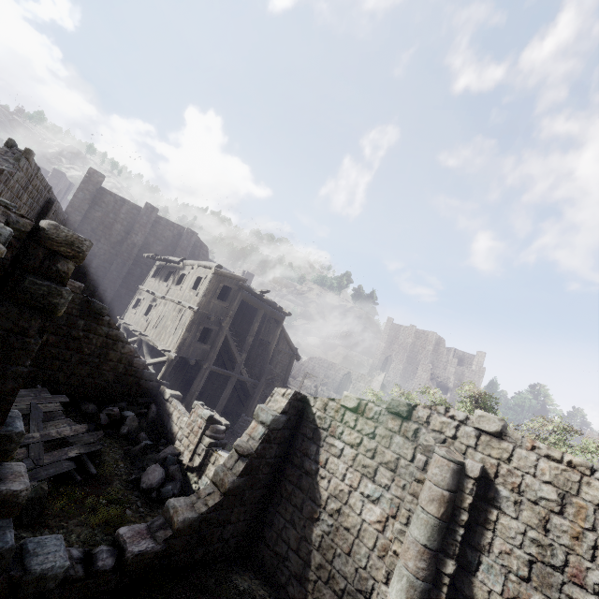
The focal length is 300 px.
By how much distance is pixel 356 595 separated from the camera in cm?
739

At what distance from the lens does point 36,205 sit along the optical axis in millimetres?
15539

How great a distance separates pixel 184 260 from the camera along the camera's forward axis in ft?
70.0

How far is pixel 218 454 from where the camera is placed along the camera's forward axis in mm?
11859

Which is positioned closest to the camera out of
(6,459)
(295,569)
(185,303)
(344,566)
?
(6,459)

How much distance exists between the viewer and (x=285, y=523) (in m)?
9.12

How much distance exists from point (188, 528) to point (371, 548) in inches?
183

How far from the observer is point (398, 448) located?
26.7 ft

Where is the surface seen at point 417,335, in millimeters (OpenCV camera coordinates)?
(25498, 7760, 64500)

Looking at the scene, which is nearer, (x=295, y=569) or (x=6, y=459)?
(x=6, y=459)

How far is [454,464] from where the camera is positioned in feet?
22.5

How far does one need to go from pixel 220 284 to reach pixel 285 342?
32.5ft

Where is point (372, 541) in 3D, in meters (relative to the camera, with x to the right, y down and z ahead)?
(1.87, 6.16, 7.63)

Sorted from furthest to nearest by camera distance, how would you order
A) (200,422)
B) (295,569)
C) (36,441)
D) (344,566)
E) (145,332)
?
(145,332), (200,422), (36,441), (295,569), (344,566)

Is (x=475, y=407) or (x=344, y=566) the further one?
(x=475, y=407)

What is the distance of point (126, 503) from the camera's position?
932 cm

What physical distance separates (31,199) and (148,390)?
10.8 m

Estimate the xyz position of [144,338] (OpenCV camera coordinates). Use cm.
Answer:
(-1007, 252, 1947)

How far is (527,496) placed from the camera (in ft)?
20.8

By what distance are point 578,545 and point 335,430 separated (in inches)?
220

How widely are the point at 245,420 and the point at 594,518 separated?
16.9 metres

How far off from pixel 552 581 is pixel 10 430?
10049 millimetres
